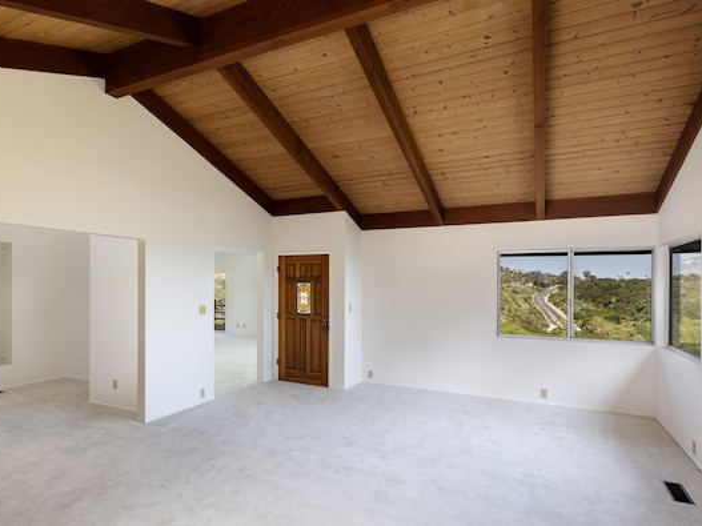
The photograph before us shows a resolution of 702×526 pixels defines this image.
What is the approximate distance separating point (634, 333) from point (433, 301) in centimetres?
246

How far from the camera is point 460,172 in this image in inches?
210

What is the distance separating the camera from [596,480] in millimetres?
3599

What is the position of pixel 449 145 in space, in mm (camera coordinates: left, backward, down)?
(-1103, -4867, -1329)

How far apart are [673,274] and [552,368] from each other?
174cm

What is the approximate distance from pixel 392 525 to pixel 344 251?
396 cm

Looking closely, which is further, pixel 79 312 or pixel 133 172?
pixel 79 312

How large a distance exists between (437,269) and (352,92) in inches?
119

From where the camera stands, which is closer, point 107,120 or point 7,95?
point 7,95

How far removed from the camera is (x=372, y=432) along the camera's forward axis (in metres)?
4.52

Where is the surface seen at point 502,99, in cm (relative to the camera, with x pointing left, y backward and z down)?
(-143, -411, -156)

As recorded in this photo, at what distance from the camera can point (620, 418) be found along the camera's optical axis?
5169 mm

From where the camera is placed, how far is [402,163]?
5302 mm

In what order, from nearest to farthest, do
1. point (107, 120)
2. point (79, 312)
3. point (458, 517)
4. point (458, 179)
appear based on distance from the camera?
point (458, 517) < point (107, 120) < point (458, 179) < point (79, 312)

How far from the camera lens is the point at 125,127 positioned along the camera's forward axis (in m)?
4.39

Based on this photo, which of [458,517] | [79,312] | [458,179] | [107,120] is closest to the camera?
[458,517]

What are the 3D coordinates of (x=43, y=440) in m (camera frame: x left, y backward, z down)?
(3.08, -4.00, 1.77)

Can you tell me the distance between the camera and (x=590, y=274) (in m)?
5.67

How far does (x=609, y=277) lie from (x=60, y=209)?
20.7 feet

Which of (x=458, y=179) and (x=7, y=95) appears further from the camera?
(x=458, y=179)

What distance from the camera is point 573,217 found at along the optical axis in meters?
5.63

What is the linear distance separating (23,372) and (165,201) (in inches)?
152

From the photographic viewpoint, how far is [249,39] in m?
3.32
